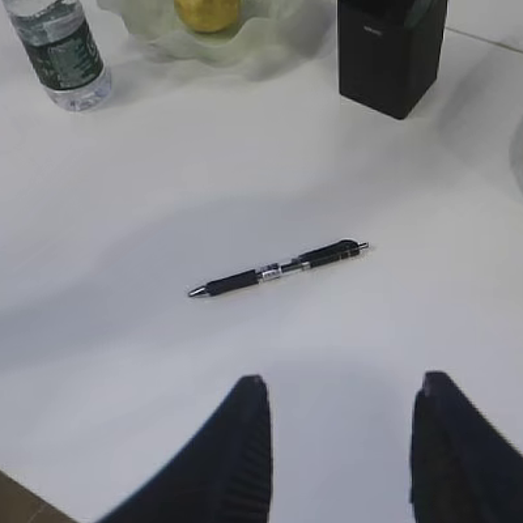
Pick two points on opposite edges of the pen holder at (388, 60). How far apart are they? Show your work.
Actual size ≈ 9.6 cm
Edges: (339, 36), (440, 51)
Size in the image = √((440 - 339)² + (51 - 36)²) = 102 px
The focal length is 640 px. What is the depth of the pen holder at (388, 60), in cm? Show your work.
Distance from the camera = focal length · actual size / size in the image = 640 · 9.6 / 102 = 60.2 cm
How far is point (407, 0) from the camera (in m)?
0.51
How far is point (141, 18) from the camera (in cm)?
68.1
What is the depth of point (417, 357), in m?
0.47
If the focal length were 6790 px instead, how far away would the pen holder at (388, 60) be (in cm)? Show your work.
Distance from the camera = focal length · actual size / size in the image = 6790 · 9.6 / 102 = 639.1 cm
